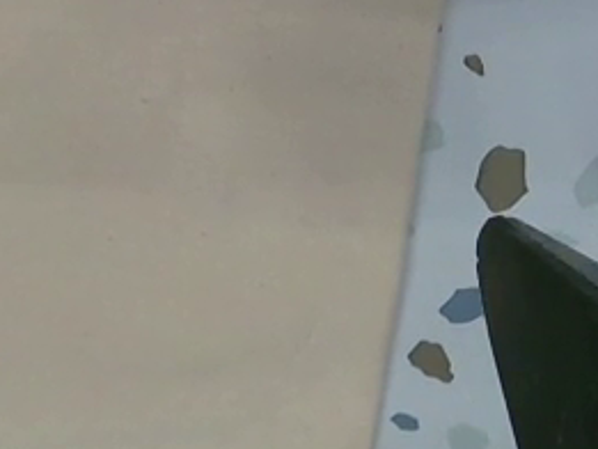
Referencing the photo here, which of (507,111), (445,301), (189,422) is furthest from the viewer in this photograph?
(189,422)

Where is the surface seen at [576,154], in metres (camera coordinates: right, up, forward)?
(0.065, 0.017, 0.217)

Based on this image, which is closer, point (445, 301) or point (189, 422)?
point (445, 301)

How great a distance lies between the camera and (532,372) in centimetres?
12.8

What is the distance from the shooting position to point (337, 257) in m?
0.24

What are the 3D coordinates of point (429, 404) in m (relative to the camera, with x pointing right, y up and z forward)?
(0.040, -0.055, 0.288)

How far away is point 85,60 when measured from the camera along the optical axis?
203 mm

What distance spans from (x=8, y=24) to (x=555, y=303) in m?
0.14

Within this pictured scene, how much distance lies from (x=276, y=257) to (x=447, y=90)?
0.07 m

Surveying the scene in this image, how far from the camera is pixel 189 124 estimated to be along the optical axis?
0.21 meters

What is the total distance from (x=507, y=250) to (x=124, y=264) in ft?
0.45

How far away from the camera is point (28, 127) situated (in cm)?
21.8

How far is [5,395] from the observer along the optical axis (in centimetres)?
29.6

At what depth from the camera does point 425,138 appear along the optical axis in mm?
216

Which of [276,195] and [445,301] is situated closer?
[276,195]

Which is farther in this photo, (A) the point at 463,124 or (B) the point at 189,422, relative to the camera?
(B) the point at 189,422

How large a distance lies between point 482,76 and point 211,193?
0.239 feet

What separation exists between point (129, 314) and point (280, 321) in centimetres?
4.4

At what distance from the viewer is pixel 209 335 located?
267 mm

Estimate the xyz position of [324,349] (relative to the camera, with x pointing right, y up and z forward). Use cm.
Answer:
(0.7, -3.6, 26.9)

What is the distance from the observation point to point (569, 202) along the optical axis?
22.8 cm

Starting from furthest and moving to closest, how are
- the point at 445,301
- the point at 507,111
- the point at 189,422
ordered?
the point at 189,422
the point at 445,301
the point at 507,111

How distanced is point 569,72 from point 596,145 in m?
0.02
